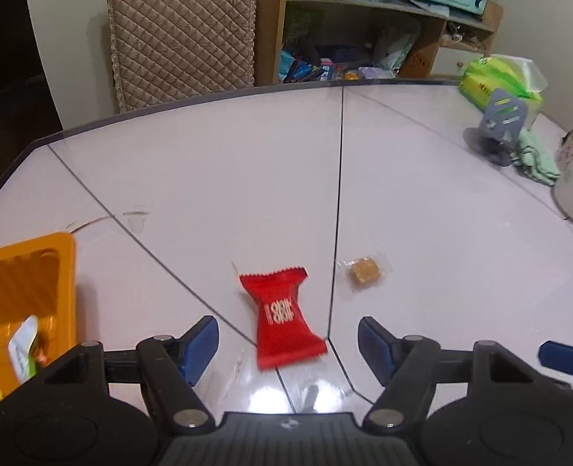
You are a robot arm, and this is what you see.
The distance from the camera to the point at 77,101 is 1044 mm.
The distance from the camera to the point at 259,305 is 227 mm.
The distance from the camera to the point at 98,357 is 80 mm.
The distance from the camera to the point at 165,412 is 60 mm.
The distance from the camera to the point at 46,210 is 290 mm.
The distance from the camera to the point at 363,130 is 412 mm.
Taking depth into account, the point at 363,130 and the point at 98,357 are 404 mm apart.
